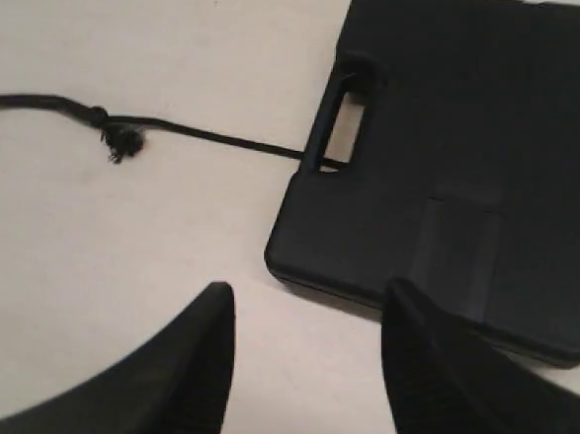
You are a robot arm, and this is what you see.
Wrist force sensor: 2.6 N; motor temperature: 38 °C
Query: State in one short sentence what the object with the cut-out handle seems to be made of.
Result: It seems to be made of hard plastic.
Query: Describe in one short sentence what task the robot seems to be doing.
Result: The gripper seems to be approaching a dark object with a handle, perhaps to move it.
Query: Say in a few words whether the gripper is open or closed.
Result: It is open.
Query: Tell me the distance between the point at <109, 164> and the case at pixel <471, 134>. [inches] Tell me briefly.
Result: Close to 12.8 inches.
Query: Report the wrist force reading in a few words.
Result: 2.6 N
